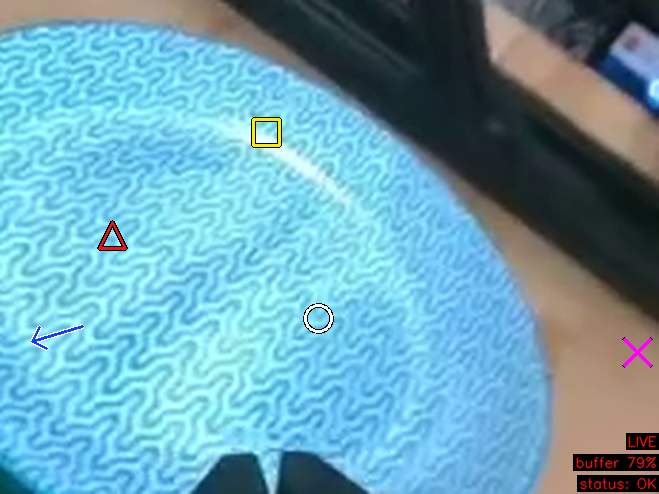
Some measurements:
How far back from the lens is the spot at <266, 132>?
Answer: 32.9 centimeters or so.
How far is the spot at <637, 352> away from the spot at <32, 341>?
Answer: Roughly 28.0 centimeters in a straight line.
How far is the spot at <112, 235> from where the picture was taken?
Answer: About 27.2 centimeters.
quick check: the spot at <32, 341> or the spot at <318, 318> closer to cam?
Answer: The spot at <32, 341> sits closer.
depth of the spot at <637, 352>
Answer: Around 41.8 centimeters.
